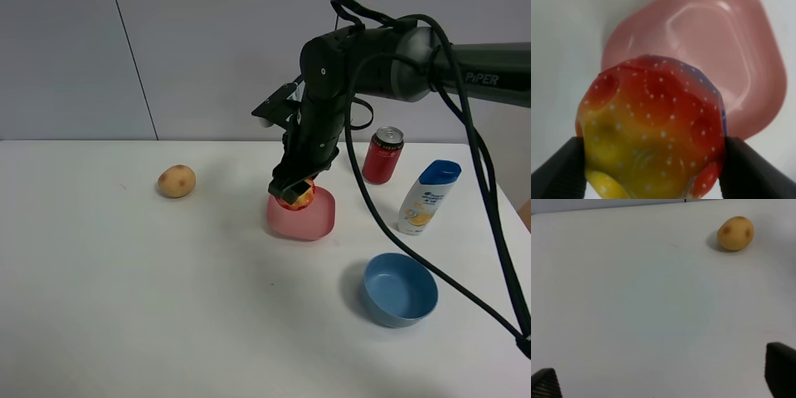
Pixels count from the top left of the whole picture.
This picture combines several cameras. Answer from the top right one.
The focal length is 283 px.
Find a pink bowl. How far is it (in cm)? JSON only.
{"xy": [740, 44], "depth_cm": 23.5}
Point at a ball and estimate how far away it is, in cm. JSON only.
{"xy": [651, 129], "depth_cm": 10.0}
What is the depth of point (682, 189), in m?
0.101
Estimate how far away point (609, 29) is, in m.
0.225
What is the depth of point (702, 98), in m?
0.107
